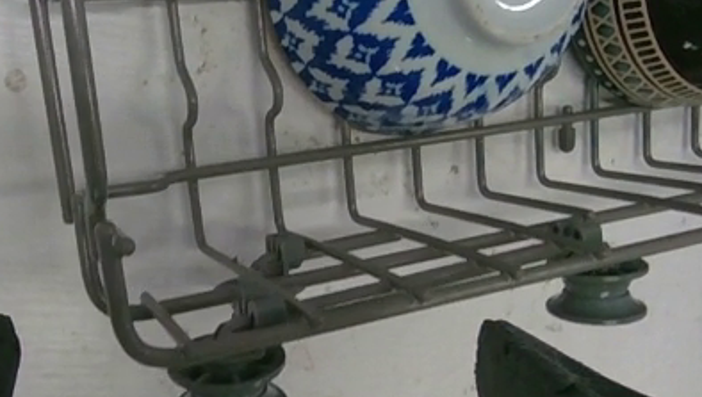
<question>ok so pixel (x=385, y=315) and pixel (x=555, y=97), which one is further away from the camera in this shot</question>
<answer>Pixel (x=555, y=97)</answer>
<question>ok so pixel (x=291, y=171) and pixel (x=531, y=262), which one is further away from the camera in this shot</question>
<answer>Pixel (x=291, y=171)</answer>
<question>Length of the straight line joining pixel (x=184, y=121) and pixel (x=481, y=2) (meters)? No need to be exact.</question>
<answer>About 0.10 meters</answer>
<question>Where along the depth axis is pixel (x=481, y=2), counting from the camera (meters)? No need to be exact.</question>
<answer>About 0.23 meters</answer>
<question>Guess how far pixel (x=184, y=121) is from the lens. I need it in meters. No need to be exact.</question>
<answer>About 0.26 meters</answer>
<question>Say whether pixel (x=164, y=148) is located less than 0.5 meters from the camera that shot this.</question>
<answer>Yes</answer>
